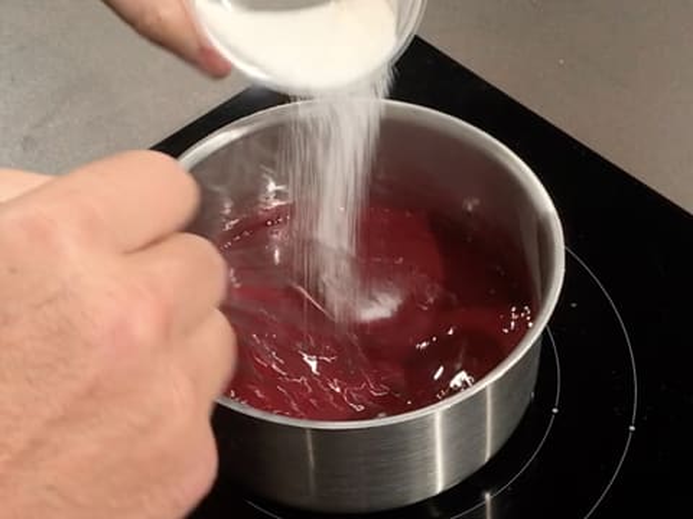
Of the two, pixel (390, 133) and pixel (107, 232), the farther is pixel (390, 133).
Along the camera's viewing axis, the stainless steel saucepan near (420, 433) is 600 mm out.
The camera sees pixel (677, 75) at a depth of 806 mm.
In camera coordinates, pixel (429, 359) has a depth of 688 mm.
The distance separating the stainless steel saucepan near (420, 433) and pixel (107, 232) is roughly 150 mm.
